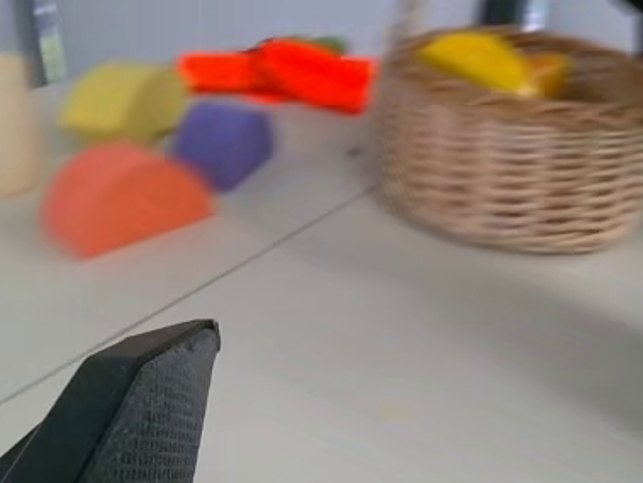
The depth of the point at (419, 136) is 43.4 cm.
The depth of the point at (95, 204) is 41.2 cm.
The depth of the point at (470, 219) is 42.9 cm.
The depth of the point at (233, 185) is 49.9 cm.
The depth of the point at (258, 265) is 40.1 cm.
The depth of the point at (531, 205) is 41.2 cm.
